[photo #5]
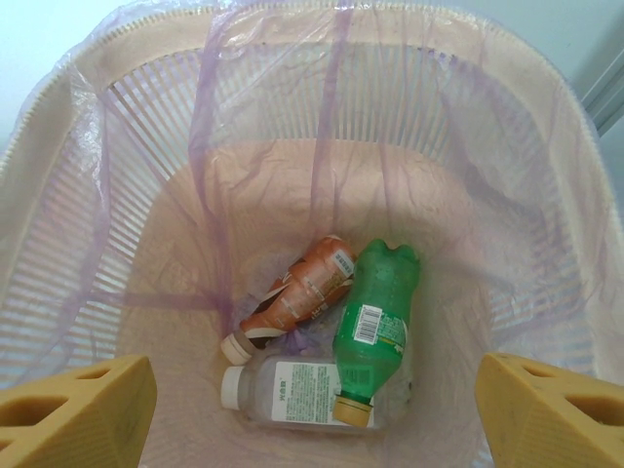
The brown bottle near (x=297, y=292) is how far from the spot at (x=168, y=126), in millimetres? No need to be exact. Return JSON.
{"estimate_mm": 208}
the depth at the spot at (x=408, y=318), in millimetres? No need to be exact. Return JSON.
{"estimate_mm": 342}
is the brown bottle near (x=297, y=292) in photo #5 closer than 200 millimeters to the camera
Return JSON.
{"estimate": false}
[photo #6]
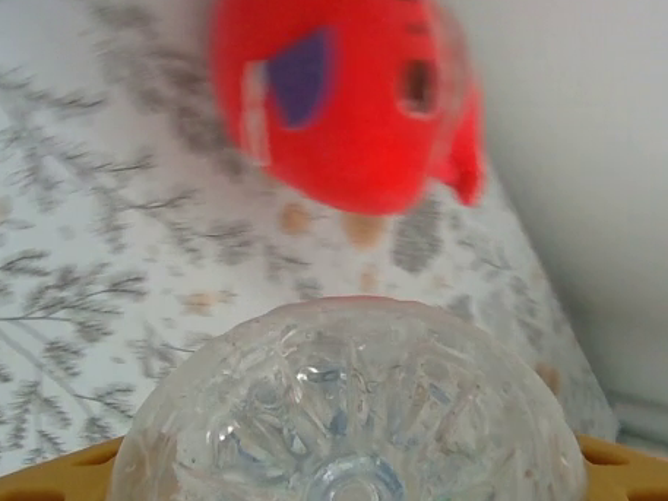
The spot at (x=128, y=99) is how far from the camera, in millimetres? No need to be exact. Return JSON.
{"estimate_mm": 237}
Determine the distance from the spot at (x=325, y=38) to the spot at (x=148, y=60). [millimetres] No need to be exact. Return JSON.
{"estimate_mm": 87}
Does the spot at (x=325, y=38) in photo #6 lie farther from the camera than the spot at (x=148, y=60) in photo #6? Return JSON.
{"estimate": false}
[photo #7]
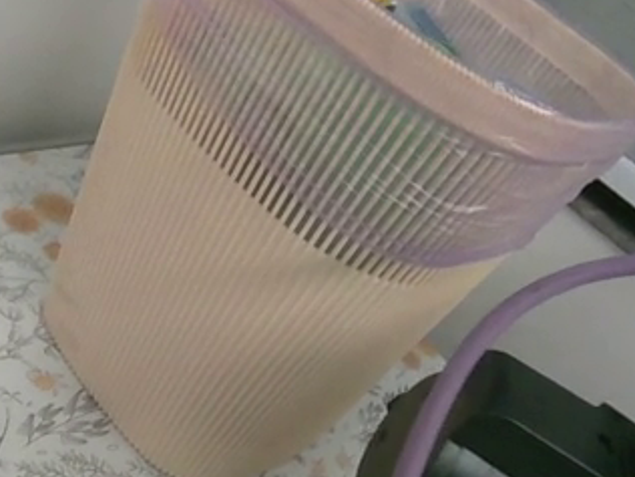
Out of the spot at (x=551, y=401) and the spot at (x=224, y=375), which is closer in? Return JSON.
{"estimate": "spot at (x=551, y=401)"}
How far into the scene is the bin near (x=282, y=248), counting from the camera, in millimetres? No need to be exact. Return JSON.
{"estimate_mm": 372}
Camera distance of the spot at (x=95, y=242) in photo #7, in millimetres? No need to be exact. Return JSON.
{"estimate_mm": 450}
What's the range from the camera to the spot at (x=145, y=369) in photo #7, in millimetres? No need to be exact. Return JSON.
{"estimate_mm": 440}
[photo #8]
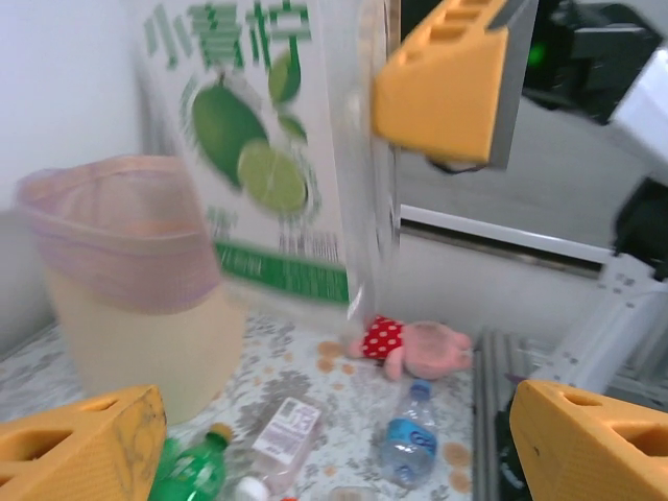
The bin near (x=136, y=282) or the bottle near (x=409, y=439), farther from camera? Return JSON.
{"estimate": "bottle"}
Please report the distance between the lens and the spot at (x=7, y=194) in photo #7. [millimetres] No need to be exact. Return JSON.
{"estimate_mm": 608}
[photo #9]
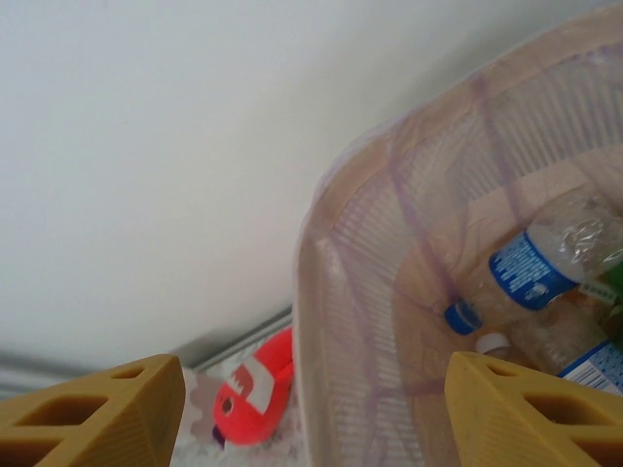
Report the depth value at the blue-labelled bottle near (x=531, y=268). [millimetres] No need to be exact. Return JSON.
{"estimate_mm": 293}
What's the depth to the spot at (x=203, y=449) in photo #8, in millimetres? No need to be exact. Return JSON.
{"estimate_mm": 479}
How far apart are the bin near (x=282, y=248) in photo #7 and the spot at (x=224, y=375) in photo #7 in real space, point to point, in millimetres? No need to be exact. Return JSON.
{"estimate_mm": 90}
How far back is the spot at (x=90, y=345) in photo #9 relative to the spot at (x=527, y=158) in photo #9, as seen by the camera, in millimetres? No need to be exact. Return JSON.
{"estimate_mm": 506}
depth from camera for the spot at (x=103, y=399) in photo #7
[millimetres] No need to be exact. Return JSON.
{"estimate_mm": 482}
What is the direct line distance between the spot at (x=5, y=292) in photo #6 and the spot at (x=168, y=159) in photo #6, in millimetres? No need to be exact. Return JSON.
{"estimate_mm": 85}
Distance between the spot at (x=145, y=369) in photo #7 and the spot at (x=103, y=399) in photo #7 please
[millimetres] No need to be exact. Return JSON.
{"estimate_mm": 62}
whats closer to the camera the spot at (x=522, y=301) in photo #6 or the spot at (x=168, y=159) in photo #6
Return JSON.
{"estimate": "spot at (x=168, y=159) in photo #6"}
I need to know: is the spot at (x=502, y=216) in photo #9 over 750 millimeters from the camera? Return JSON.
{"estimate": false}
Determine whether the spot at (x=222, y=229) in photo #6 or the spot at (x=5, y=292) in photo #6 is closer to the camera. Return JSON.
{"estimate": "spot at (x=5, y=292) in photo #6"}
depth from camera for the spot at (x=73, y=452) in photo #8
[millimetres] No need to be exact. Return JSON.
{"estimate_mm": 64}
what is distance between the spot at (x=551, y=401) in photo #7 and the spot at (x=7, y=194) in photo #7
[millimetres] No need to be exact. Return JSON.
{"estimate_mm": 478}
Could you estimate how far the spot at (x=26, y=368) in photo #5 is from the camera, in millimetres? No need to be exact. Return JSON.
{"estimate_mm": 168}
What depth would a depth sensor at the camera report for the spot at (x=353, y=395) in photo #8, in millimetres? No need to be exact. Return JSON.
{"estimate_mm": 647}
